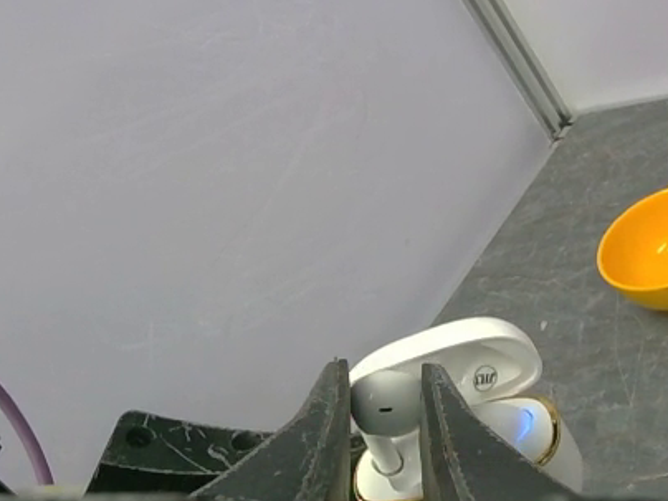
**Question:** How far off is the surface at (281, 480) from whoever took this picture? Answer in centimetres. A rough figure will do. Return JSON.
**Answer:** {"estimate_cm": 8}

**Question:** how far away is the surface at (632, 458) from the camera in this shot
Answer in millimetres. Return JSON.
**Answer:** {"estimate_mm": 417}

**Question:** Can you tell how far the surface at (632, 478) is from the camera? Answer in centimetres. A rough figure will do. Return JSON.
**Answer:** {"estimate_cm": 41}

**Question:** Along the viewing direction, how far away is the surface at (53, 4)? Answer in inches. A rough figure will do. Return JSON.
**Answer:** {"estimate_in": 23}

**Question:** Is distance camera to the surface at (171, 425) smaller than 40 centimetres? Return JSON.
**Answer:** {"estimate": true}

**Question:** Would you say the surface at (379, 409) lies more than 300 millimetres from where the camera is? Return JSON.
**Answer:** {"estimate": false}

